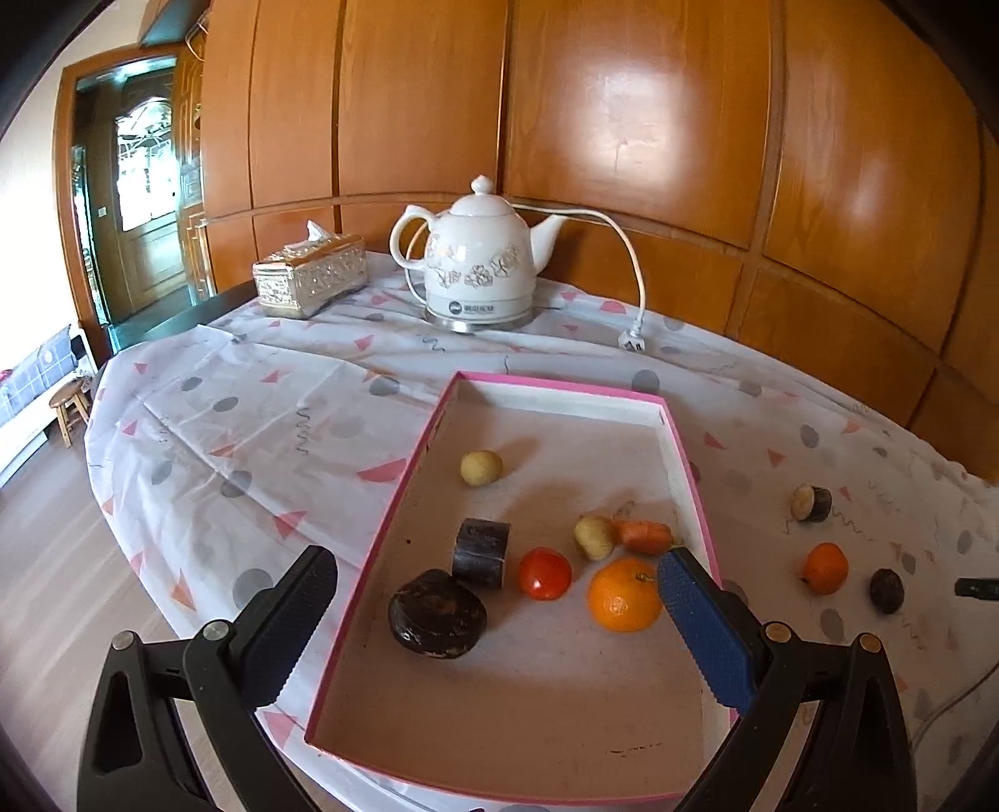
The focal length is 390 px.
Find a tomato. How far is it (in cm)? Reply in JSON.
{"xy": [545, 573], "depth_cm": 18.9}
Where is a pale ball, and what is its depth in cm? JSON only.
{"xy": [481, 467], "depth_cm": 25.4}
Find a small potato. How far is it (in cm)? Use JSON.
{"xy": [594, 538], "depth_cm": 20.7}
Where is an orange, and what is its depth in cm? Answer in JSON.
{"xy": [625, 595], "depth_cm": 16.9}
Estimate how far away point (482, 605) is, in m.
0.18
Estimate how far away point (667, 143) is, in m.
0.36
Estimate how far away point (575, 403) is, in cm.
33.1
